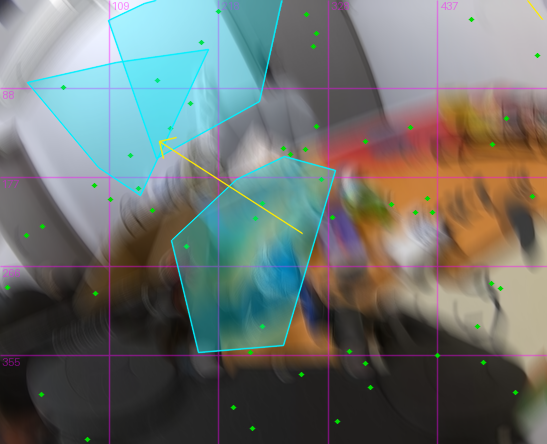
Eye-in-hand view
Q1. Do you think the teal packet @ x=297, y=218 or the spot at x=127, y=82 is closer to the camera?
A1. the teal packet @ x=297, y=218

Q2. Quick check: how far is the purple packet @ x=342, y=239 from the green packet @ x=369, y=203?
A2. 6.9 centimetres

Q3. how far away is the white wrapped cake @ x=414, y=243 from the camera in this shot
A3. 22.1 centimetres

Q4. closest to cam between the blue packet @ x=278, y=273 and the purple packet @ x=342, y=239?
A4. the blue packet

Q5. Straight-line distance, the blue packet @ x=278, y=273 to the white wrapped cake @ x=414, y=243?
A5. 15.1 centimetres

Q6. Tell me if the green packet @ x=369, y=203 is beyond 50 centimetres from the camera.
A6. no

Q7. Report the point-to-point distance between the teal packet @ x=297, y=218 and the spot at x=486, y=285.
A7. 22.5 centimetres

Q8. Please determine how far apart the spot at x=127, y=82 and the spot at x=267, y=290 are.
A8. 226.7 centimetres

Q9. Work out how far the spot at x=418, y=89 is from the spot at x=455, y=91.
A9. 36.8 centimetres

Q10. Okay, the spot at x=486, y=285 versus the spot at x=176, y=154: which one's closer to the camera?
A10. the spot at x=486, y=285

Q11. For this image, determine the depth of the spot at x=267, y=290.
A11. 13.6 centimetres

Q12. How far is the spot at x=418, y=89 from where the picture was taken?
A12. 114.3 centimetres

